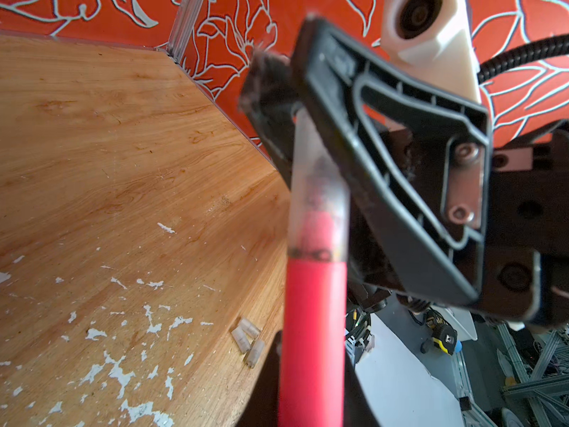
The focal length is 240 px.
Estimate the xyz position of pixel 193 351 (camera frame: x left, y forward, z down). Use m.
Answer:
(0.120, 0.336, 0.172)

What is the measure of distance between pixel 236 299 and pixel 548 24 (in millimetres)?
775

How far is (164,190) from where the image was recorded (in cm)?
44.6

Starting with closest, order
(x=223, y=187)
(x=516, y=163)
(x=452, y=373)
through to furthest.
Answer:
(x=516, y=163), (x=223, y=187), (x=452, y=373)

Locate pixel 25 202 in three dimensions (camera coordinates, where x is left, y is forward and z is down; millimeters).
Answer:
(320, 321, -13)

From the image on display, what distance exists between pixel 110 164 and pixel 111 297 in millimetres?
210

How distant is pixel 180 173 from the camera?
49.0 centimetres

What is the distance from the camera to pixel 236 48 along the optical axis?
0.693 m

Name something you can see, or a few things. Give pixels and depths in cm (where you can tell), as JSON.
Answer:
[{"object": "table", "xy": [64, 148], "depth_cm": 38.5}, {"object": "clear cap", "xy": [318, 177]}]

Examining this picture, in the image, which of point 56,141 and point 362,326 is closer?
point 56,141

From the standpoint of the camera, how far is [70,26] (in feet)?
1.710

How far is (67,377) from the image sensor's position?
0.262 m

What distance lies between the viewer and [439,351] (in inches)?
27.30

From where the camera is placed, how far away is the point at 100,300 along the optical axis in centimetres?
31.0

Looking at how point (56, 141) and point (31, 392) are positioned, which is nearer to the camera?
point (31, 392)

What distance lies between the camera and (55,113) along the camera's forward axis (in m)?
0.406

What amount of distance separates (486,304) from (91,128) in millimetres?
554

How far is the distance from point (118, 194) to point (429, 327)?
86.7cm
